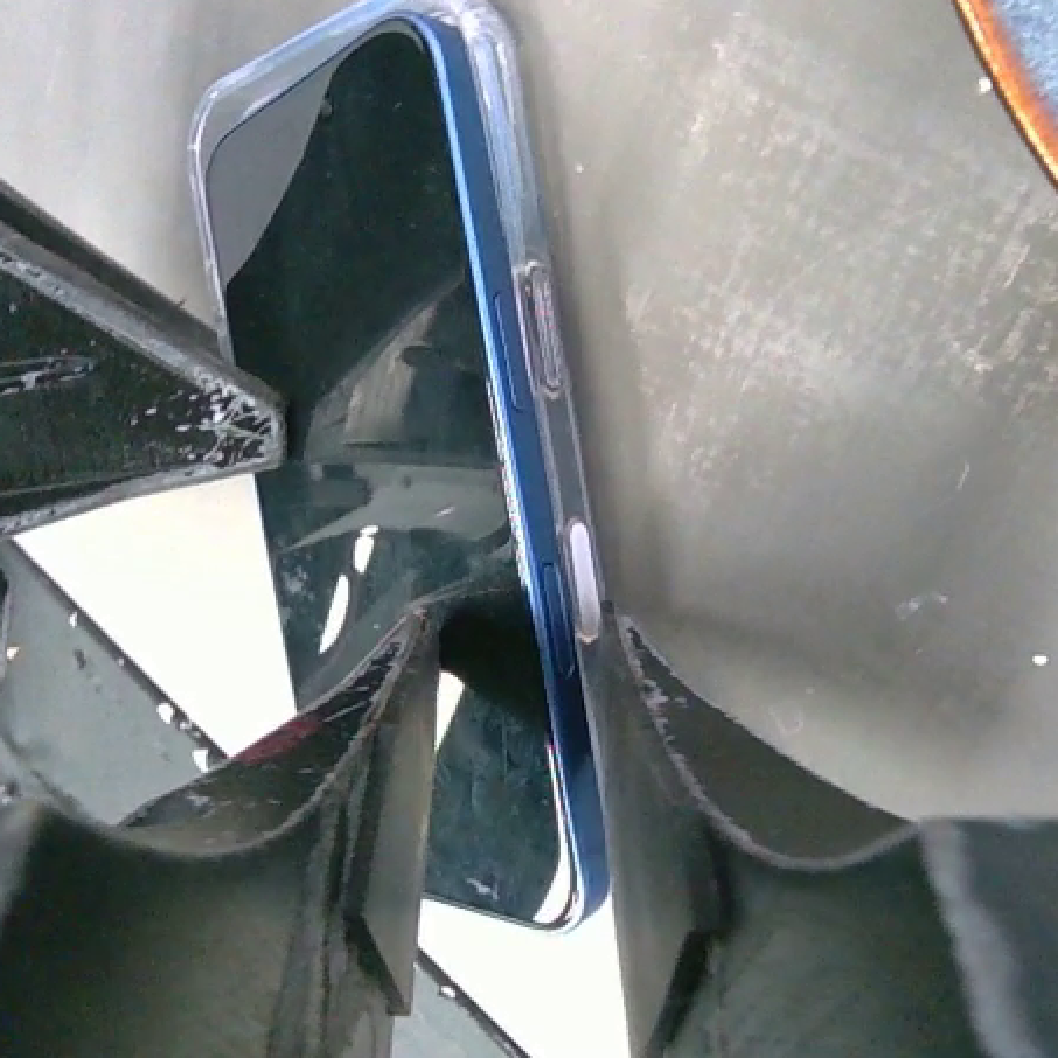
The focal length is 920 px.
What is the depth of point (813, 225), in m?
0.12
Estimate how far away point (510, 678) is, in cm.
15.0
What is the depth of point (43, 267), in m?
0.14
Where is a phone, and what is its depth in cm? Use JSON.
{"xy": [370, 218], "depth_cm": 15.1}
